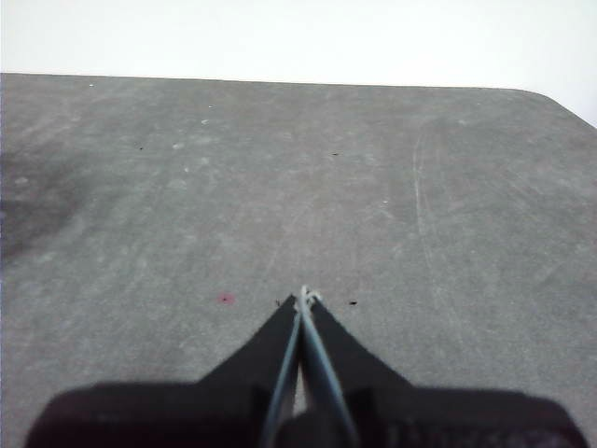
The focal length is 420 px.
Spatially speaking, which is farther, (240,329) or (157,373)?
(240,329)

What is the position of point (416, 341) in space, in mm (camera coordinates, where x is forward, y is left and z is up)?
(269, -71, -76)

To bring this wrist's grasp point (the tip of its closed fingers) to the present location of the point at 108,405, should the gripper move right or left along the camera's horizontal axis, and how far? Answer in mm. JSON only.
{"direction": "left", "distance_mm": 25}

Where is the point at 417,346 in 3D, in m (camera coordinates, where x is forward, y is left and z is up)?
(0.266, -0.070, -0.078)

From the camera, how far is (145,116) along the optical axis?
570 mm

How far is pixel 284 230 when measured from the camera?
365 millimetres

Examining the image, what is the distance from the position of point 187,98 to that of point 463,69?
0.454 metres

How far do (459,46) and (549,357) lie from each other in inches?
22.59

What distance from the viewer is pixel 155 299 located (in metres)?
0.291

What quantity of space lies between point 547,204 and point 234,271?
0.311 m

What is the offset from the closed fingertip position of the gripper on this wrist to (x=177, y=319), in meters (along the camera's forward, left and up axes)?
(0.144, 0.084, -0.038)

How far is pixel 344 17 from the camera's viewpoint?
66.4 centimetres

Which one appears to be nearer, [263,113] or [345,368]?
[345,368]

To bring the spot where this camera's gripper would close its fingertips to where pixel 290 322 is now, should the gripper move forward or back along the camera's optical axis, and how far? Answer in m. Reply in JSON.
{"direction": "back", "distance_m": 0.027}

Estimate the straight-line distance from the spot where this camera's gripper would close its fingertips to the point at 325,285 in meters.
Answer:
0.177

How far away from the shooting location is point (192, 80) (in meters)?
0.716

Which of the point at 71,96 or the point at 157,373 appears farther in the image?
the point at 71,96

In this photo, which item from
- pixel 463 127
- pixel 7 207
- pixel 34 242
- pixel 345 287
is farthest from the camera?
pixel 463 127

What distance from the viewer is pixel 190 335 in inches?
10.50

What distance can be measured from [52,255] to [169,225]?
8.9cm

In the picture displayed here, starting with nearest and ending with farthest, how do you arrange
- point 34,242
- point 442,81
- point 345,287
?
point 345,287, point 34,242, point 442,81

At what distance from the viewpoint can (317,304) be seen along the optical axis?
0.120 m

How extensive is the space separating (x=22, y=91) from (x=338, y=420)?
2.439 feet

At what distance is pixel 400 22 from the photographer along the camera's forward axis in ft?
2.196

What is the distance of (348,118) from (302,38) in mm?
184

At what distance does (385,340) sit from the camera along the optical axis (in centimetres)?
26.9

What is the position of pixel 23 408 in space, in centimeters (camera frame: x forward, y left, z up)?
(22.2, 14.9, -9.8)
